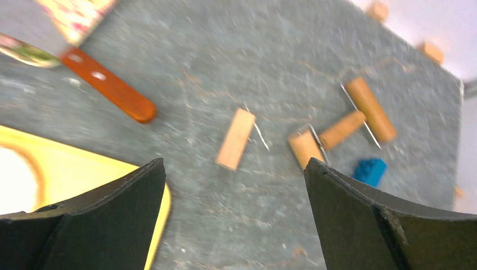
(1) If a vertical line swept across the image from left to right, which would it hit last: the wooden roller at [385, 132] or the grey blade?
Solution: the wooden roller
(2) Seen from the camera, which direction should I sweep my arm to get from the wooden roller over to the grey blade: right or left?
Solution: left
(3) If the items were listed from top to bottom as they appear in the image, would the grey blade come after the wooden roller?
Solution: no
